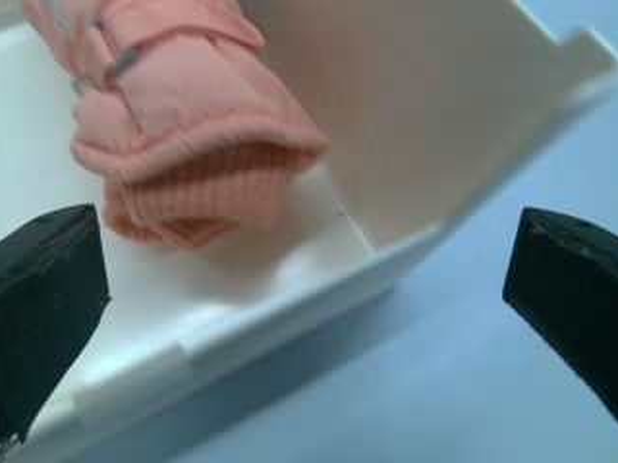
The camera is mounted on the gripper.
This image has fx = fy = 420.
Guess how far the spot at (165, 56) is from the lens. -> Approximately 5.5 inches
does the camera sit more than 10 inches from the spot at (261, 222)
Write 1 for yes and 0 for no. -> 0
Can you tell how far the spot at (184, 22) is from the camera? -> Approximately 5.6 inches
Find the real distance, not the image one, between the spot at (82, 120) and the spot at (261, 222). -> Approximately 3.0 inches
